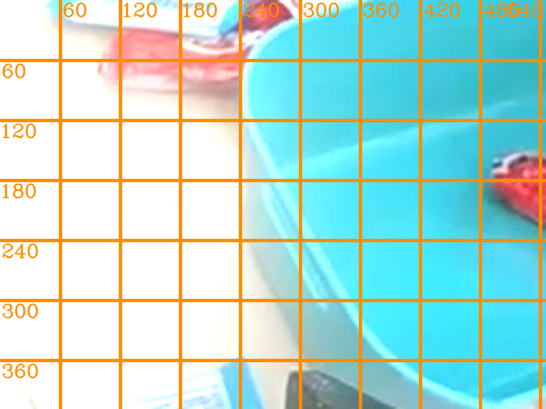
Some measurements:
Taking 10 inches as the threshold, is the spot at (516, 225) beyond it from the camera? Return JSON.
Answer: {"result": true}
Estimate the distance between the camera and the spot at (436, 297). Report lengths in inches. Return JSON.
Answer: {"result_in": 13.6}
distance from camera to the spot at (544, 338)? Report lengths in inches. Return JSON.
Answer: {"result_in": 13.5}
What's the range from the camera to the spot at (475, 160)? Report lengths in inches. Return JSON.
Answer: {"result_in": 15.0}
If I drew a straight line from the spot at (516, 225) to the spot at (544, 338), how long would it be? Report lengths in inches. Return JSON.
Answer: {"result_in": 1.9}
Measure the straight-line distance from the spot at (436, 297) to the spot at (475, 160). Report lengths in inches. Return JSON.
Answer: {"result_in": 2.6}
